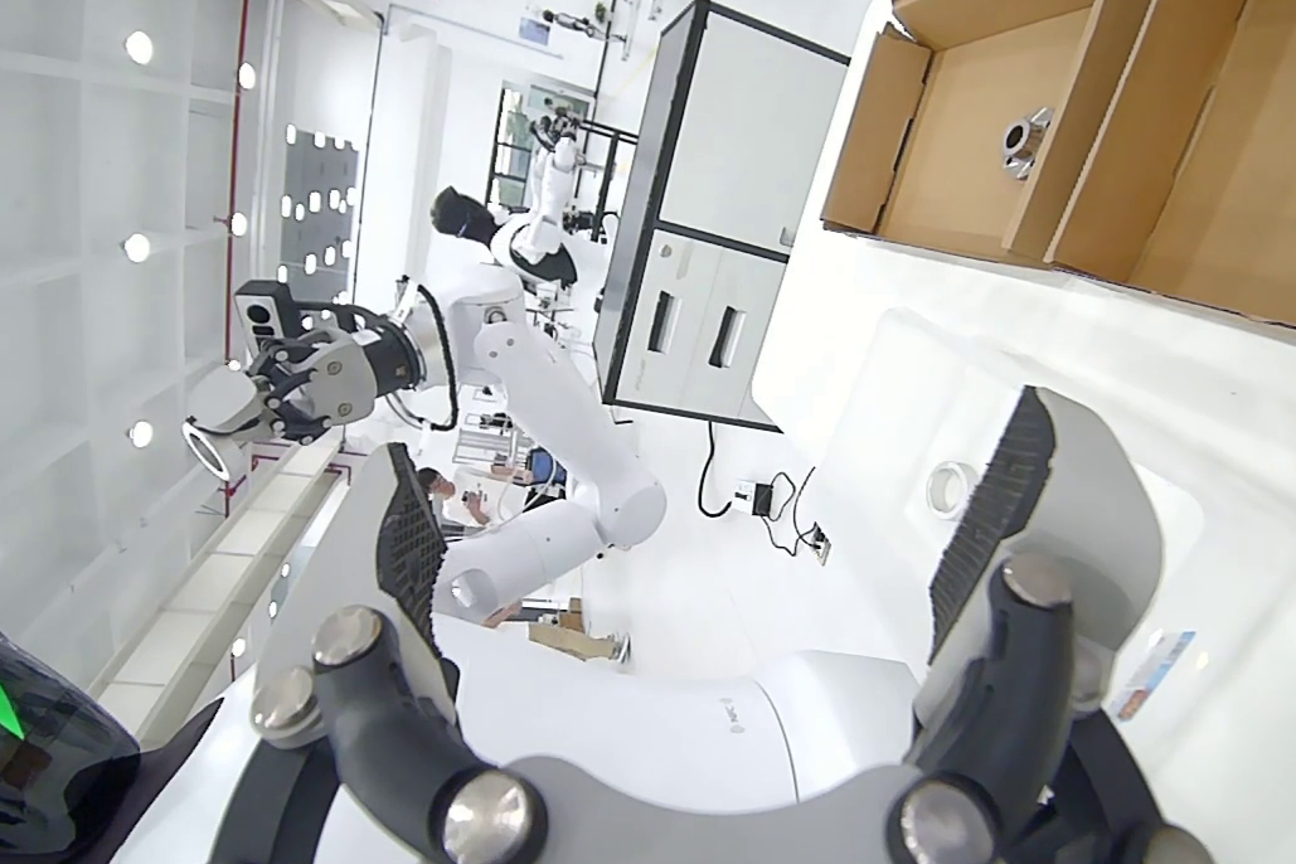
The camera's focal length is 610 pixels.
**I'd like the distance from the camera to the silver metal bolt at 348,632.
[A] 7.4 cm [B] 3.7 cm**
A

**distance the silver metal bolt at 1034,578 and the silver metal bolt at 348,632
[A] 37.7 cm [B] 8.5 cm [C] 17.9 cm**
B

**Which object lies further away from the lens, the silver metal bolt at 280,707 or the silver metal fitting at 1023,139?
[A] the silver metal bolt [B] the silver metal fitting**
B

